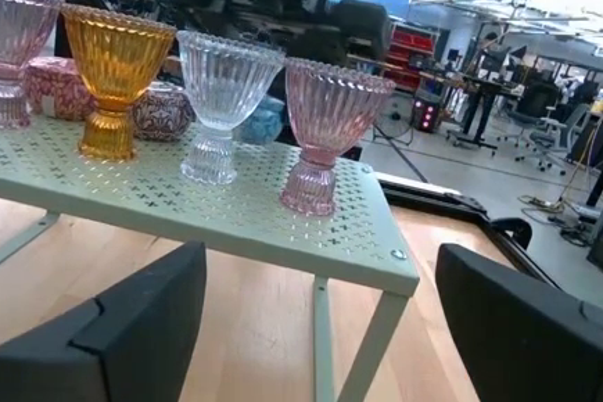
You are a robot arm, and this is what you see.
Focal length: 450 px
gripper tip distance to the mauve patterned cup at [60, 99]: 30.8 cm
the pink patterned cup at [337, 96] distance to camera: 24.8 cm
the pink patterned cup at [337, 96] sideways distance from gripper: 1.8 cm right
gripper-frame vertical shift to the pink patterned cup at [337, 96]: 1.6 cm up
